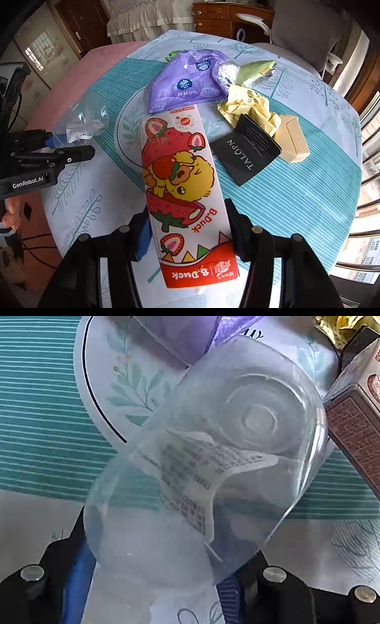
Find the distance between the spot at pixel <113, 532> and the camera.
Approximately 8.6 cm.
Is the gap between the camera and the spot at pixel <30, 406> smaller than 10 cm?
no
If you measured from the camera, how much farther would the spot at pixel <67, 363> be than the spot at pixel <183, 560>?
Approximately 9.7 cm.
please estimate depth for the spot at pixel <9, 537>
15.1 cm from the camera.
